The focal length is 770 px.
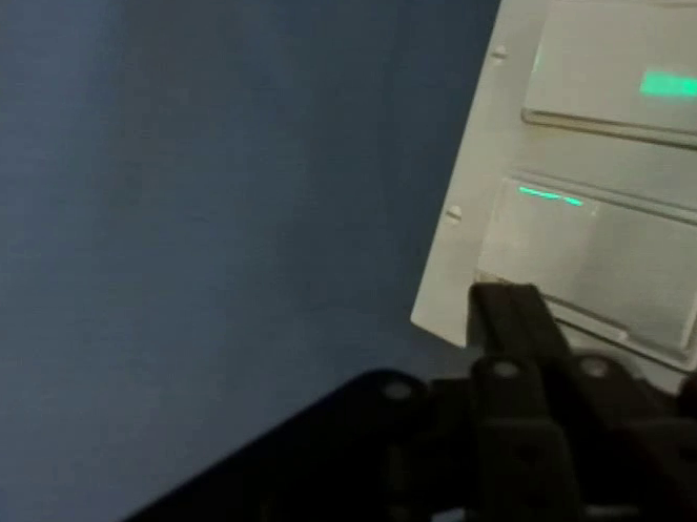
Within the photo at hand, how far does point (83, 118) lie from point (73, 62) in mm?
56

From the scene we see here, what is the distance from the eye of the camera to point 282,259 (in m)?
0.30

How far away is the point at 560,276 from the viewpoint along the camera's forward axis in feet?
0.61

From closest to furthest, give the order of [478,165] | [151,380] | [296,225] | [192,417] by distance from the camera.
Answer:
[478,165] → [296,225] → [192,417] → [151,380]

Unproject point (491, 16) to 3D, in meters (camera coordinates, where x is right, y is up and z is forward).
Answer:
(0.042, 0.072, 0.226)

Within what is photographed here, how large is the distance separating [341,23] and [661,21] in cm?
14.0

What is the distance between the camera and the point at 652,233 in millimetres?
169

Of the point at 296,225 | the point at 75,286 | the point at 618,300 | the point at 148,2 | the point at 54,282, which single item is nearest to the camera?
the point at 618,300

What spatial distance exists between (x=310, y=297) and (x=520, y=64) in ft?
0.39

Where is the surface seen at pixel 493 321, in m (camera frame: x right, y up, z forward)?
(0.028, -0.012, 0.148)

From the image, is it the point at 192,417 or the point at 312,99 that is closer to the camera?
the point at 312,99

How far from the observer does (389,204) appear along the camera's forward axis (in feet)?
0.84

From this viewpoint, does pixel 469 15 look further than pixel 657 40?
Yes

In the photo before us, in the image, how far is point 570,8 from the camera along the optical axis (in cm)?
19.5

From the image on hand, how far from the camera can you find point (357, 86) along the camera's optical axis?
0.902 ft

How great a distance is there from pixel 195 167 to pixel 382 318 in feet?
0.53

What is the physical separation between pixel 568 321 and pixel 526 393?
6.7cm

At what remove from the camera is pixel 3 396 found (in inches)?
23.91

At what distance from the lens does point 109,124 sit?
474 mm

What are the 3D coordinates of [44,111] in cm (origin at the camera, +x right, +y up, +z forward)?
(-23.1, 11.4, 59.2)

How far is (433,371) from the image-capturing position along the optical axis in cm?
23.0

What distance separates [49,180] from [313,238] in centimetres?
34.8

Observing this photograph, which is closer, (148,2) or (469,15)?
(469,15)
